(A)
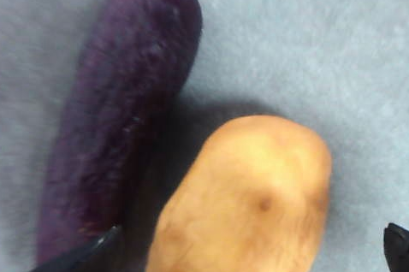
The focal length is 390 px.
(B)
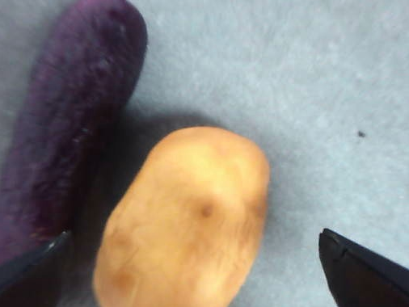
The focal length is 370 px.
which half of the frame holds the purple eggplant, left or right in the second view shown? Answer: left
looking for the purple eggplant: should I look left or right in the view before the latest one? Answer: left
